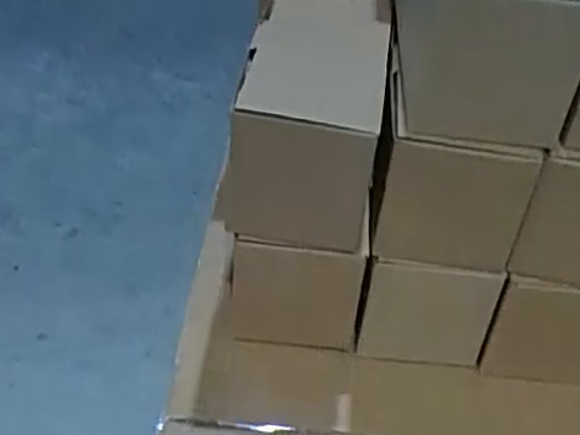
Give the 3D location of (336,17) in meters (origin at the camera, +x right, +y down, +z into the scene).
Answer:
(0.037, -0.157, 0.626)

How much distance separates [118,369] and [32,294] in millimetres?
285

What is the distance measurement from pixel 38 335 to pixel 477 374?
119.1 cm

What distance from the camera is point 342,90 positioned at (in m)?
0.662

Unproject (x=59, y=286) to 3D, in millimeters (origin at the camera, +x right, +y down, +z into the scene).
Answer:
(-500, 149, 1735)

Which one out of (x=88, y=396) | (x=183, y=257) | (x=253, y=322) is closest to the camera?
(x=253, y=322)

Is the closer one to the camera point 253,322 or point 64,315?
point 253,322

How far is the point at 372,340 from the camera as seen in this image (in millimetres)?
588

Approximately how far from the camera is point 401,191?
50.0cm

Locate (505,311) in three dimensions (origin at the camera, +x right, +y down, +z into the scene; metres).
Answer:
(0.153, 0.067, 0.556)

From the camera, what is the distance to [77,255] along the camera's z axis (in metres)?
1.800

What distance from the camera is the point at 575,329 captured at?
1.828 ft

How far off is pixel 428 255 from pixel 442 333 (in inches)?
3.04

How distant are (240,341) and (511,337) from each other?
199 mm

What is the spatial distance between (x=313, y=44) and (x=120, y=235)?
1317 mm

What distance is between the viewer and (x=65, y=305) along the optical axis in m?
1.679

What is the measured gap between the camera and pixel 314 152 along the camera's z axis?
49.8 centimetres

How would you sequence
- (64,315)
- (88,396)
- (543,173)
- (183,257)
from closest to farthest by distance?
(543,173), (88,396), (64,315), (183,257)

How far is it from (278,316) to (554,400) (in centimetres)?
21.3

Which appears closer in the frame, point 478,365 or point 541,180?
point 541,180

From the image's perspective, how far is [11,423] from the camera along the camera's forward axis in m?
1.451

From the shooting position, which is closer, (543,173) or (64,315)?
(543,173)

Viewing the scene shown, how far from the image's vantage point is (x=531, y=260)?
0.526 metres
